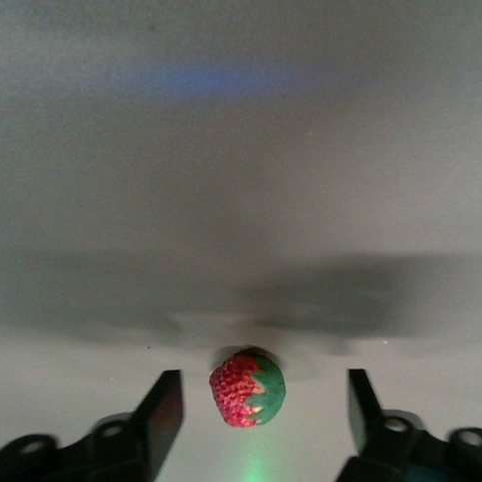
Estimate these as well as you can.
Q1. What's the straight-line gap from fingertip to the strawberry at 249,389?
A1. About 0.9 cm

